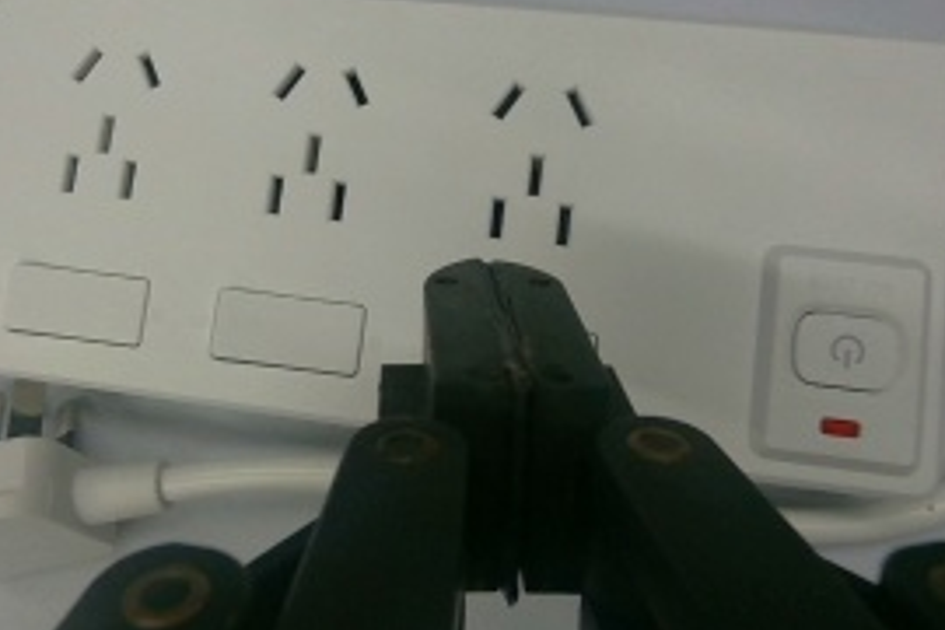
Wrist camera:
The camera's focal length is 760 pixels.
Question: What would a ruler say the main power button is, lengthwise? Round it.
Answer: around 0.02m

Question: Tell me the distance from the viewpoint to the power strip. Round it.
Answer: around 0.15m

Question: Report the depth value at the main power button. Round it.
Answer: around 0.13m

